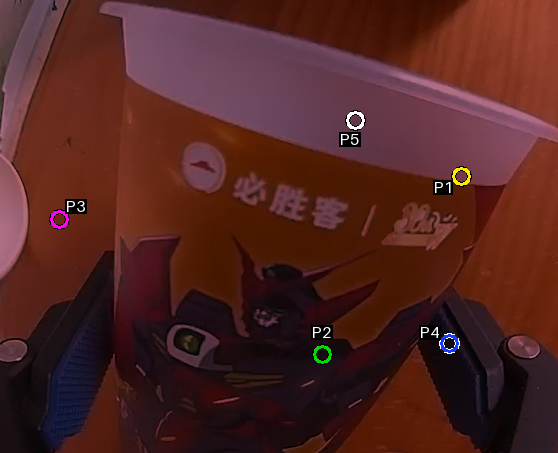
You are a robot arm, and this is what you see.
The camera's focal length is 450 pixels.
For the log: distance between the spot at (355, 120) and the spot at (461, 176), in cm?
1.8 centimeters
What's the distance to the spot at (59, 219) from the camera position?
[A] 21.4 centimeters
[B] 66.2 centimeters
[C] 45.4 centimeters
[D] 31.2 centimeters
[A]
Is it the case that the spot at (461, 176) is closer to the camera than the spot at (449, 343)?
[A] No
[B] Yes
[B]
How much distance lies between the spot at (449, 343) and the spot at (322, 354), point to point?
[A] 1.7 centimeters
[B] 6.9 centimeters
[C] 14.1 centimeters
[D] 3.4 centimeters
[D]
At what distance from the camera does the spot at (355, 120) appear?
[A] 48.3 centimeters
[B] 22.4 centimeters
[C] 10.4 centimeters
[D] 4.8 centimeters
[D]
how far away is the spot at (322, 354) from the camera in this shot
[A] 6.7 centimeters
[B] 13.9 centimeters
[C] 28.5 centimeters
[A]
